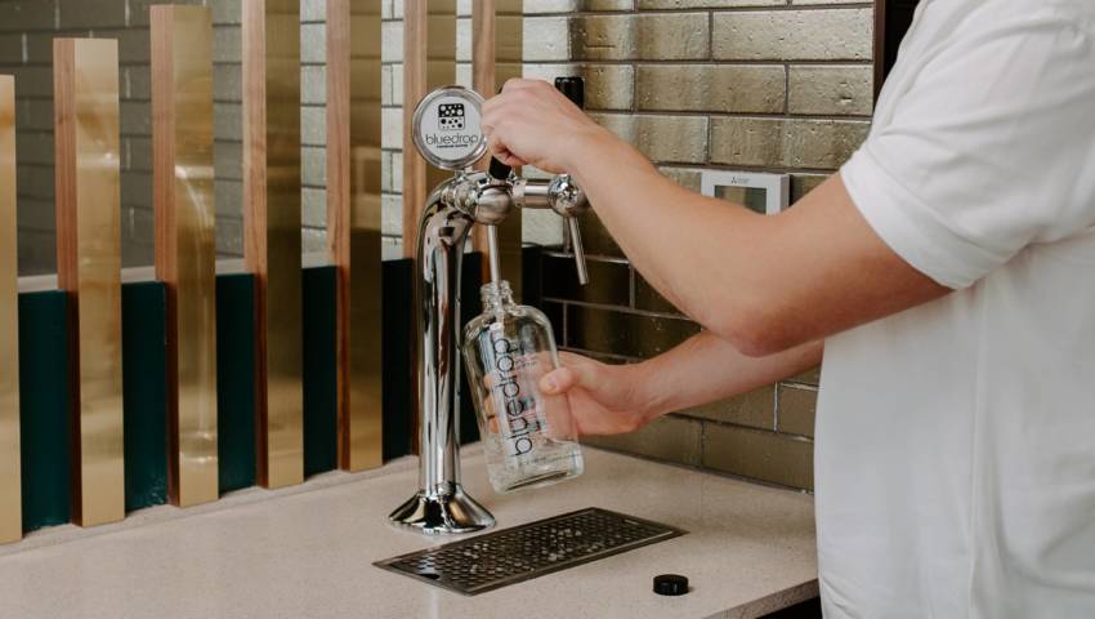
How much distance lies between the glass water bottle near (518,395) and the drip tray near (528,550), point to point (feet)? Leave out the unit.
0.7
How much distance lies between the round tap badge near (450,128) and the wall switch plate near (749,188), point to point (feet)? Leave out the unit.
1.6
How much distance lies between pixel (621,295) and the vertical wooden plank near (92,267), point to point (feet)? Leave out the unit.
2.6
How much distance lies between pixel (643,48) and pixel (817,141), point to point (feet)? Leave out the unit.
1.0
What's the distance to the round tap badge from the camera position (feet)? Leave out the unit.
8.5
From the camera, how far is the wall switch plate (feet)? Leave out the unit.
9.6
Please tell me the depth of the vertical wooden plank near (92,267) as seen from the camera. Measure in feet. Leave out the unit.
8.5
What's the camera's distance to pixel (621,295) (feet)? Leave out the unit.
10.2
